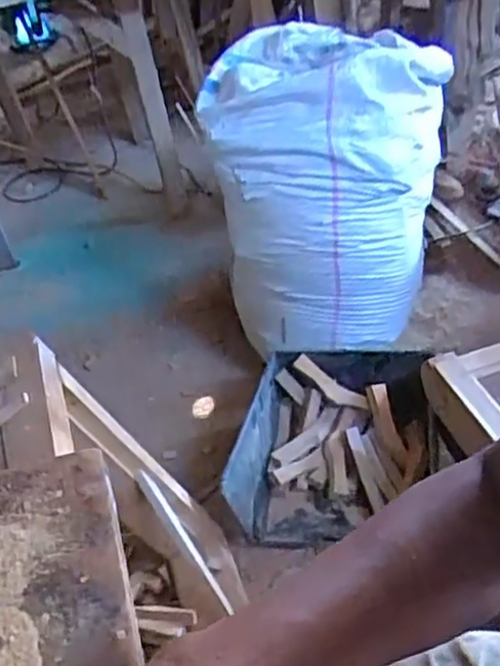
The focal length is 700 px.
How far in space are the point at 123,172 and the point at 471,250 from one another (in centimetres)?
111.0

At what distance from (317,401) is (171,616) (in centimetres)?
53.5

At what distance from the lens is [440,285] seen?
179.7cm

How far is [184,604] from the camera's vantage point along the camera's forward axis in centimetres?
124.0

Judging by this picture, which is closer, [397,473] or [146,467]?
[146,467]

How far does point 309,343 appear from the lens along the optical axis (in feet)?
5.09

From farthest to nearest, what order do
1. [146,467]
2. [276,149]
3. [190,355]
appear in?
[190,355] > [276,149] > [146,467]

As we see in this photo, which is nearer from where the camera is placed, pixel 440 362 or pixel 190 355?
pixel 440 362

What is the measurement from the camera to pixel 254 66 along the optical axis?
138.7cm

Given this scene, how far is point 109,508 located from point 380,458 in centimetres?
100.6

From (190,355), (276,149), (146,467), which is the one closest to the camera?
(146,467)

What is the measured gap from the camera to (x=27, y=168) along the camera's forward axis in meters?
2.45

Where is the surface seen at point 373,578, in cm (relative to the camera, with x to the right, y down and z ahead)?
(6.8, 13.5, 37.5)

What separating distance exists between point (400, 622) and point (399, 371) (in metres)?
1.12

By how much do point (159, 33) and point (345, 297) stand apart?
1.22 meters

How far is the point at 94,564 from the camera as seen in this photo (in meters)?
0.46

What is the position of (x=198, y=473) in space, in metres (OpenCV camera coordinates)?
(-0.116, 0.315, 1.558)

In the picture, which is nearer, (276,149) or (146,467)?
(146,467)

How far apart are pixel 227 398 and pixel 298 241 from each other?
21.03 inches

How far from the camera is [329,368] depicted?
58.74 inches

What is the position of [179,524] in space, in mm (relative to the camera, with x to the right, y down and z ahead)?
(-126, 341, 1239)

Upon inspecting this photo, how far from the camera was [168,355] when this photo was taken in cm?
176.9

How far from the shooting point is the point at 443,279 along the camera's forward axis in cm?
180.2
